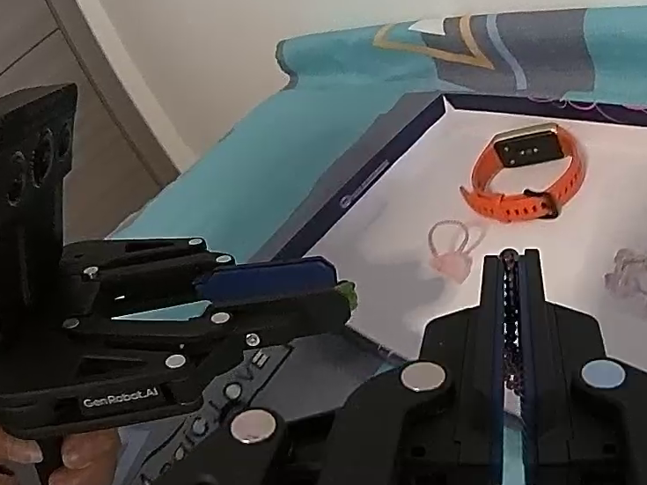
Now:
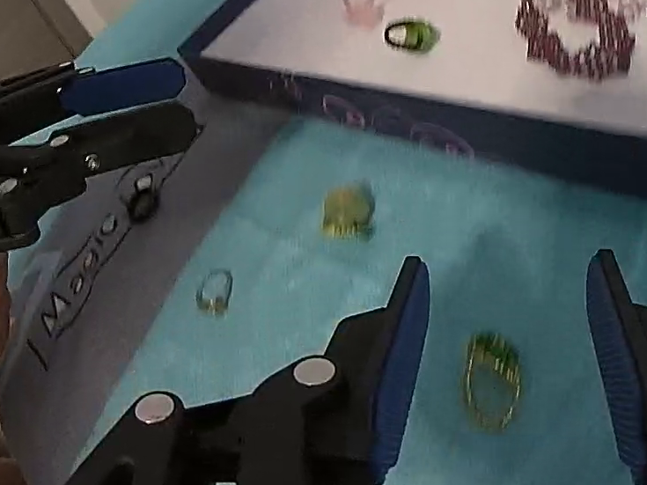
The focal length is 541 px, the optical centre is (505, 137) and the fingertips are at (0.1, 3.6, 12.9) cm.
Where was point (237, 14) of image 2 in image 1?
[322, 233]
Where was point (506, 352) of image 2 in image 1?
out of view
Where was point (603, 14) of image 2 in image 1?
out of view
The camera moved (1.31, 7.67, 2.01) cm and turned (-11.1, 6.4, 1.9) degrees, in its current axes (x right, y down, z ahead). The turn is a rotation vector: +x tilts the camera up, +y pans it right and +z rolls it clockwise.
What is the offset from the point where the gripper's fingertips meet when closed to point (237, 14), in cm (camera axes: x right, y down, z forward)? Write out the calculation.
Same point in image 1: (322, 233)
Lens distortion: too large to triangulate
Depth: about 29.3 cm
Right of the camera: about -16.3 cm
Down from the camera: about -7.5 cm
Offset = (right, down, depth) - fingertips = (-16.3, -7.5, 29.3) - (0.1, 3.6, 12.9) = (-16.4, -11.1, 16.4) cm
Is that point where the fingertips would close? no
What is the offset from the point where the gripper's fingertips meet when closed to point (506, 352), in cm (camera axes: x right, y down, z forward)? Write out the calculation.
Same point in image 1: out of view, so can't triangulate
Depth: about 13.8 cm
Right of the camera: about 0.0 cm
Down from the camera: about 5.8 cm
Offset = (right, down, depth) - fingertips = (0.0, 5.8, 13.8) - (0.1, 3.6, 12.9) = (-0.1, 2.2, 0.9) cm
Is that point where the fingertips would close? no
